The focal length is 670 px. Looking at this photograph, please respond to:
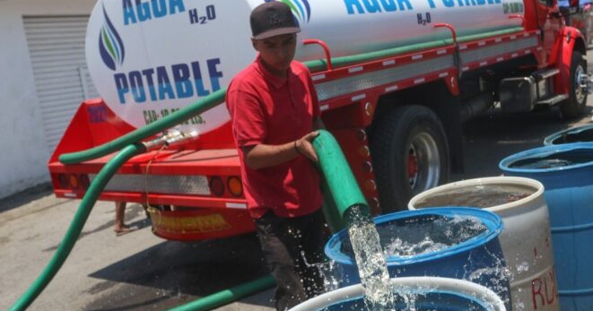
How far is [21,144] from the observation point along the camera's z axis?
35.6 ft

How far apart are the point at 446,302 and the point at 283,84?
161 cm

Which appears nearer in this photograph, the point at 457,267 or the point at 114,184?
the point at 457,267

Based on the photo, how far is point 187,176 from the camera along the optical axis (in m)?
4.67

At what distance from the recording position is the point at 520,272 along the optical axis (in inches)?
102

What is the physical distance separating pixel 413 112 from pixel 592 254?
2670mm

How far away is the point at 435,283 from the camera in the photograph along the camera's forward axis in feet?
6.08

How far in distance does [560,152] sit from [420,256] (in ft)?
6.14

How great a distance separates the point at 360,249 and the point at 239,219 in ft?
9.17

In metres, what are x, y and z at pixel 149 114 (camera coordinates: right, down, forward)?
(-1.16, -0.33, 5.35)

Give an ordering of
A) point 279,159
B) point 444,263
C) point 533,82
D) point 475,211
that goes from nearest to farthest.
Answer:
point 444,263, point 475,211, point 279,159, point 533,82

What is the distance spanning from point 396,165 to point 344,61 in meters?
1.01

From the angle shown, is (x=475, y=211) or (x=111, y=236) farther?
(x=111, y=236)

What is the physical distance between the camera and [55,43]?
11.7 m

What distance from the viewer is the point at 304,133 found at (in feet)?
10.7

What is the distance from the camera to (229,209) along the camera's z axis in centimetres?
479

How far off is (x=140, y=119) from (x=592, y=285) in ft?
11.8

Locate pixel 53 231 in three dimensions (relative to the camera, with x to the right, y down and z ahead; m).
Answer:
(-2.95, 0.93, 8.21)

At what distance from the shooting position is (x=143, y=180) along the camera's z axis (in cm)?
497

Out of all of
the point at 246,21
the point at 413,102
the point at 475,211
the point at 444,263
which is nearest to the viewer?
the point at 444,263

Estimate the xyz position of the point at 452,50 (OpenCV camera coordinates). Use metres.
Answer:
(1.48, -1.00, 6.37)

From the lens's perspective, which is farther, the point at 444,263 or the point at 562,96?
the point at 562,96

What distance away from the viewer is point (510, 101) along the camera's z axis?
8.70 meters
